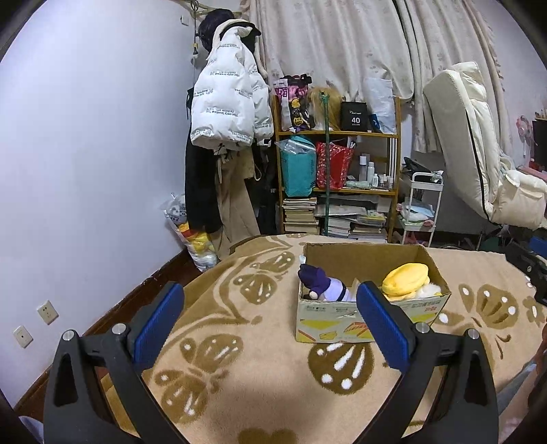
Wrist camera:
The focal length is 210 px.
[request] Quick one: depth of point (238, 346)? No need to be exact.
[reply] Point (238, 346) lies at roughly 32 cm from the camera.
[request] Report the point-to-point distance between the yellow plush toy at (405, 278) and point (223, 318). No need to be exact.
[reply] The distance from the yellow plush toy at (405, 278) to point (223, 318) is 34 cm.
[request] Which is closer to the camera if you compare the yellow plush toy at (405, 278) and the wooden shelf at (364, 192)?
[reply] Between the yellow plush toy at (405, 278) and the wooden shelf at (364, 192), the lens is nearest to the yellow plush toy.
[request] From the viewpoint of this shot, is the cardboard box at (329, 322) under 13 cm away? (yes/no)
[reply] no
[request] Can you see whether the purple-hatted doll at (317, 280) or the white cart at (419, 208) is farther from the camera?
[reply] Between the purple-hatted doll at (317, 280) and the white cart at (419, 208), the one lying at greater depth is the white cart.
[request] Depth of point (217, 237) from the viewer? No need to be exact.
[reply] The camera sees point (217, 237) at a depth of 119 cm.
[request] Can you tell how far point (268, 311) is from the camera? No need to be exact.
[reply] Looking through the camera, point (268, 311) is about 39 cm away.
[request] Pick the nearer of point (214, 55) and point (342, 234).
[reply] In the comparison between point (214, 55) and point (342, 234), the closer to the camera is point (214, 55).
